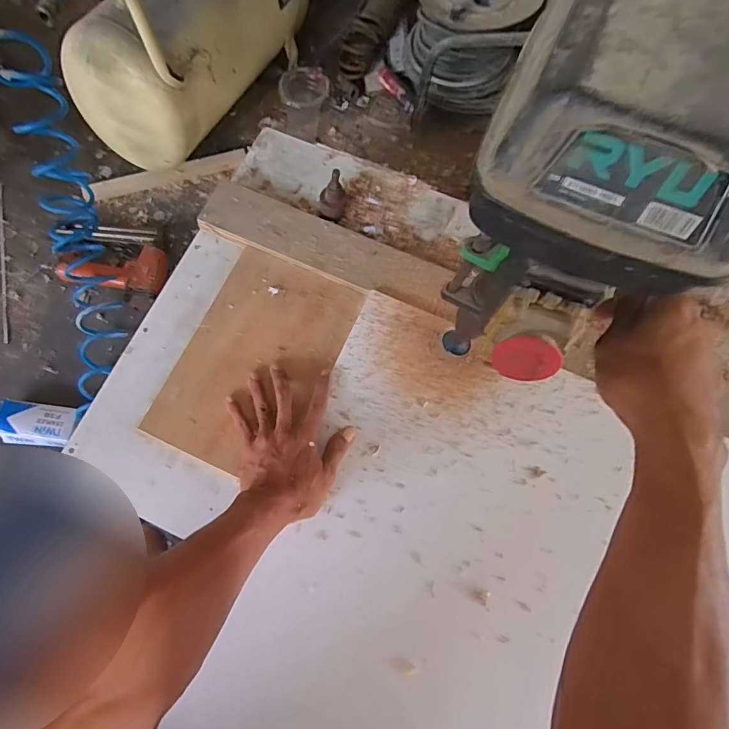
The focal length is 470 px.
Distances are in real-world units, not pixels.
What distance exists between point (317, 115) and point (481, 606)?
88.4cm

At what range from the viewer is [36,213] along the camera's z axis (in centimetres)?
83.9

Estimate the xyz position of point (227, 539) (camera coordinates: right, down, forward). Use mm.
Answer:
(-114, 143, 357)

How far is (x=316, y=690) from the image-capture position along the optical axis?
0.427 metres

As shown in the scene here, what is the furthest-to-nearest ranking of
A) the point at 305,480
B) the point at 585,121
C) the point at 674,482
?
the point at 305,480
the point at 674,482
the point at 585,121

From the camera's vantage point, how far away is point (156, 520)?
1.592 feet

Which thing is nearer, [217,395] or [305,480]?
[305,480]

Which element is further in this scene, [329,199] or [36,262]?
[36,262]

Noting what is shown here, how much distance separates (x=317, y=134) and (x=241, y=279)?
0.526 metres

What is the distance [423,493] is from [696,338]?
0.274 meters

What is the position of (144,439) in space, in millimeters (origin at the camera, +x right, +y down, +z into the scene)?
(-263, 90, 514)

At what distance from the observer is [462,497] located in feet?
1.693

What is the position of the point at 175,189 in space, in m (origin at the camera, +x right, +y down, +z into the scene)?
(-0.377, -0.338, 0.899)

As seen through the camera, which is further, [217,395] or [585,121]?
[217,395]

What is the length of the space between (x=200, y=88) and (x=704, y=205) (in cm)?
72.5

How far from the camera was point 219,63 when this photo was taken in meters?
0.769

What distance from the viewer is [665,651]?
0.264 meters

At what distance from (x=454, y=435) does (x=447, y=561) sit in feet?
0.441

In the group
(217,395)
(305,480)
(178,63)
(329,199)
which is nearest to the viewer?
(305,480)

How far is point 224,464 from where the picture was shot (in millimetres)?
515

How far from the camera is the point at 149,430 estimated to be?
505 millimetres

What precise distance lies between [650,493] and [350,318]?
369 mm

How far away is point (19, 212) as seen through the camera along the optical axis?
2.723ft
